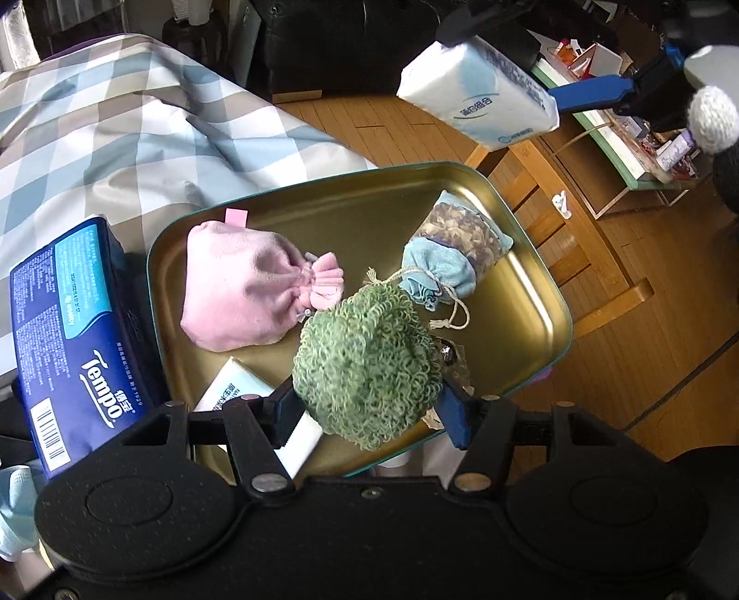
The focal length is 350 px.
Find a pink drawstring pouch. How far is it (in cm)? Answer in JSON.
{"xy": [241, 291], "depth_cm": 19.5}
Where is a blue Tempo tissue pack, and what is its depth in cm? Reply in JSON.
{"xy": [78, 340], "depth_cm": 14.7}
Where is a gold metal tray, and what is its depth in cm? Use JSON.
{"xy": [507, 323], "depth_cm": 29.1}
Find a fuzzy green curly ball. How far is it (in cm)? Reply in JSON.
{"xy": [370, 360], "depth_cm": 11.3}
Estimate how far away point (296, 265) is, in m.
0.229
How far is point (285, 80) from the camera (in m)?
0.827
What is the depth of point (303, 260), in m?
0.234
